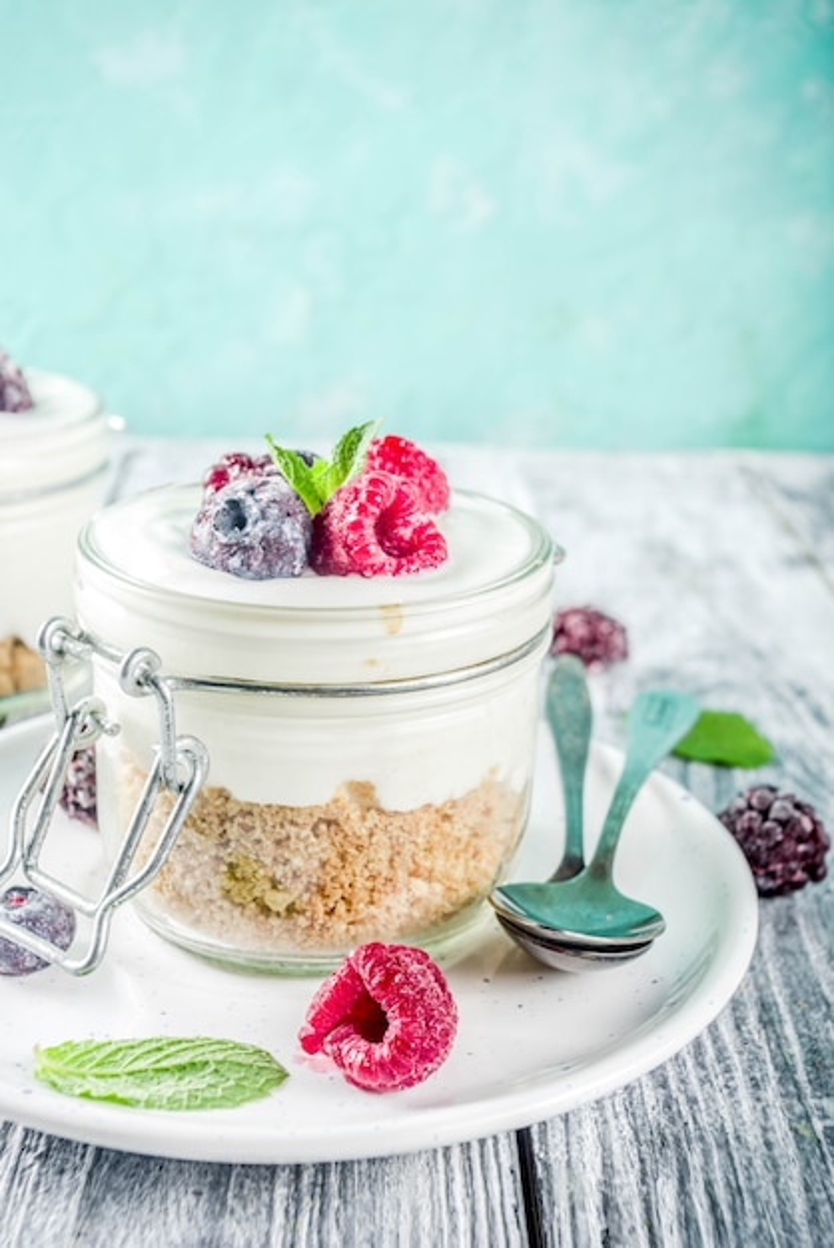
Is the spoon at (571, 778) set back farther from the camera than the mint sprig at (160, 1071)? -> yes
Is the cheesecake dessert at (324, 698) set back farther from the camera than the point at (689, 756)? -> no
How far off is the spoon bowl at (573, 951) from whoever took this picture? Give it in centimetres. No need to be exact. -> 40cm
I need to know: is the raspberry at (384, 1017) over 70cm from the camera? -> no
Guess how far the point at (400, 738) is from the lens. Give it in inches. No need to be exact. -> 15in
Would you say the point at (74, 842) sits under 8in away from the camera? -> no
